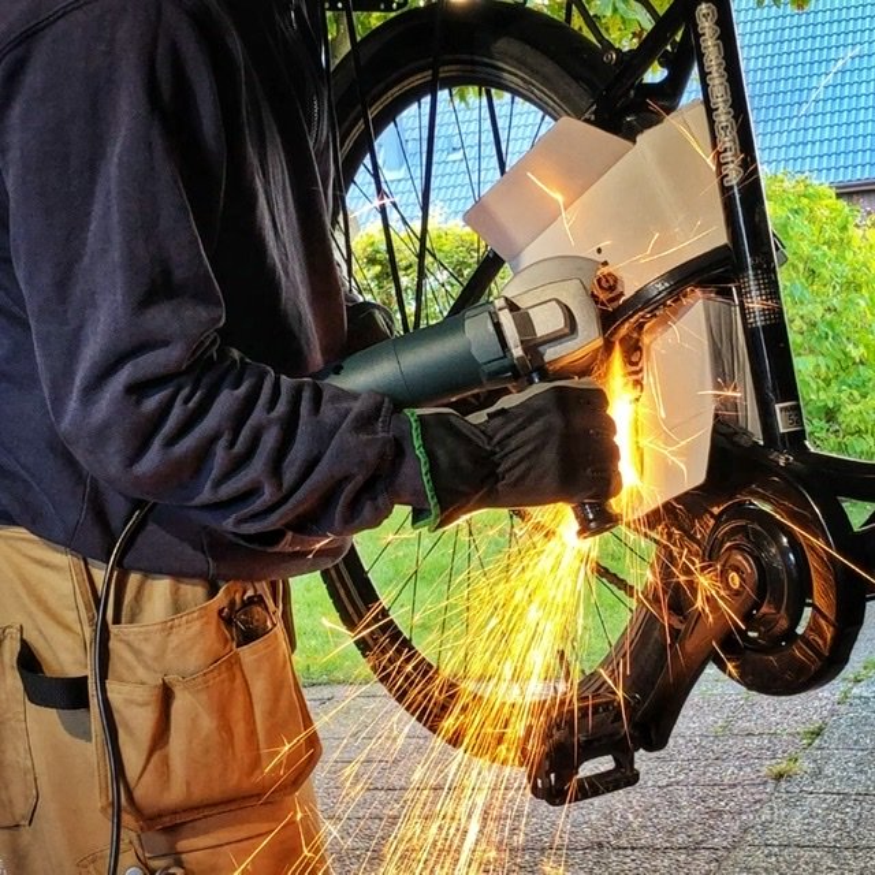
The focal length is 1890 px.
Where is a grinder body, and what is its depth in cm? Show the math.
Location: (490, 349)
Endpoints: (323, 379), (599, 321)
Size in pixels = sqrt((599 - 323)^2 + (379 - 321)^2) = 282 px
Real size ≈ 27.6 cm
Depth = focal length * real size / size in pixels = 1890 * 27.6 / 282 = 185.0 cm
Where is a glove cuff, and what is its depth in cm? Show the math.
Location: (427, 479)
Endpoints: (412, 410), (431, 529)
Size in pixels = sqrt((431 - 412)^2 + (529 - 410)^2) = 121 px
Real size ≈ 10.8 cm
Depth = focal length * real size / size in pixels = 1890 * 10.8 / 121 = 168.7 cm
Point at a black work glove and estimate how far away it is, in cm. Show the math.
Location: (518, 451)
Endpoints: (423, 470), (614, 435)
Size in pixels = sqrt((614 - 423)^2 + (470 - 435)^2) = 194 px
Real size ≈ 17.9 cm
Depth = focal length * real size / size in pixels = 1890 * 17.9 / 194 = 174.4 cm
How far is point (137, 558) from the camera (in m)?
1.824
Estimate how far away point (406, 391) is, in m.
1.845
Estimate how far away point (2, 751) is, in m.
1.897
